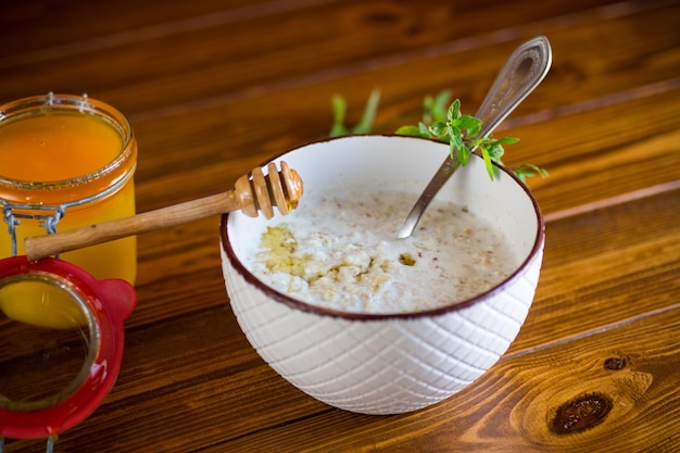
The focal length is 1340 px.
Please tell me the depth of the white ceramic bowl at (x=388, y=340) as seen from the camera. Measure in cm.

Approximately 55.1cm

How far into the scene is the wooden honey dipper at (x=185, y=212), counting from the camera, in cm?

Approximately 60.5cm

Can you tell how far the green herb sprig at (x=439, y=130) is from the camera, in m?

Approximately 0.627m

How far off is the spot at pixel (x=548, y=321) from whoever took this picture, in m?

Approximately 0.674m

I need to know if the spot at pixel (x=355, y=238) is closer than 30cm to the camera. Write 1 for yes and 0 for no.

0

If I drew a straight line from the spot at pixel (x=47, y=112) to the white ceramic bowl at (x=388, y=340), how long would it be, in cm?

Approximately 23.5cm

